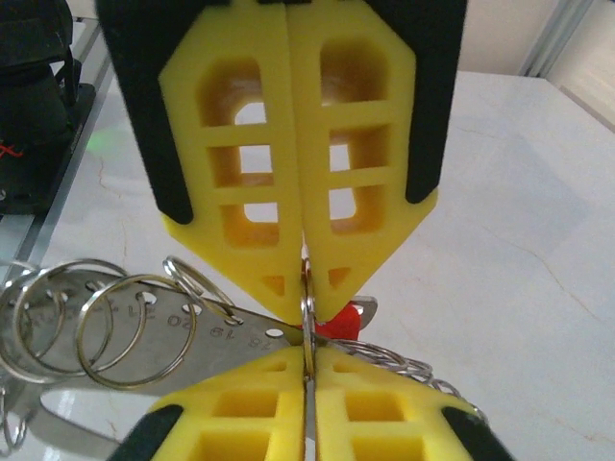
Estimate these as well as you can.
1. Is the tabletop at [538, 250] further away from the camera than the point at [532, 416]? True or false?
true
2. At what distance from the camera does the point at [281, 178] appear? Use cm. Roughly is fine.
Its depth is about 6 cm.
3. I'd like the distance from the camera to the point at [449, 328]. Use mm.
It's roughly 276 mm from the lens.
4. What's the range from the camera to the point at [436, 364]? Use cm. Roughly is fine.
That's 26 cm.
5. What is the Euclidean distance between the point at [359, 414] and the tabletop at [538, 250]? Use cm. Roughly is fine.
~35 cm
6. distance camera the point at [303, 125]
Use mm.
The depth is 61 mm.
